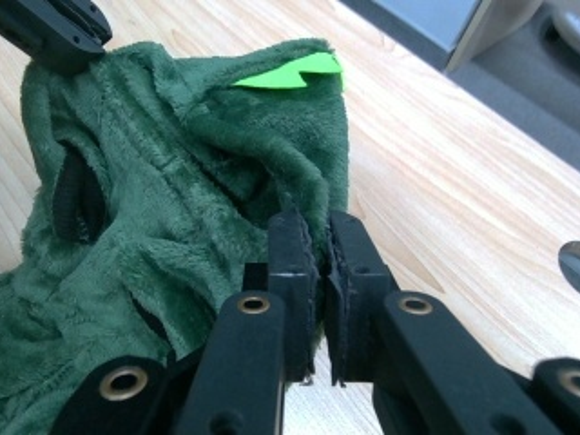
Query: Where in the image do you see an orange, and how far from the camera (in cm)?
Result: I can't find the orange in this picture.
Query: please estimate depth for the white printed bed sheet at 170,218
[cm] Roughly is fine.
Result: I can't answer that: there isn't a white printed bed sheet in the photo.
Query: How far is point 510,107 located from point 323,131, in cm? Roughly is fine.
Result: Close to 134 centimetres.
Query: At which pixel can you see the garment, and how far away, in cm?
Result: 167,207, 13 centimetres
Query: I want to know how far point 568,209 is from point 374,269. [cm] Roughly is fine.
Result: Close to 31 centimetres.
